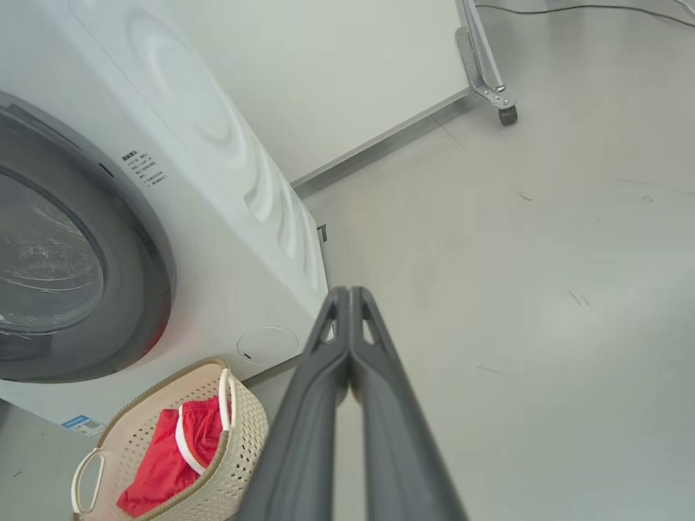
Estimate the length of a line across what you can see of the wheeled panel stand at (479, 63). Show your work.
True size ≈ 25.7 cm
Opposite edges: (464, 26), (505, 125)
Apparent size = √((505 - 464)² + (125 - 26)²) = 107 px
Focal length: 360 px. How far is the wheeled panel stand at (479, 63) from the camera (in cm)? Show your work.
Depth = focal length · true size / apparent size = 360 · 25.7 / 107 = 86.5 cm
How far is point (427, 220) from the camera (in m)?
0.787
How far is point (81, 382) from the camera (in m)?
0.628
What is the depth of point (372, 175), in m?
1.052
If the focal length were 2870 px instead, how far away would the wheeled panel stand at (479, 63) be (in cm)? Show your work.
Depth = focal length · true size / apparent size = 2870 · 25.7 / 107 = 689.3 cm
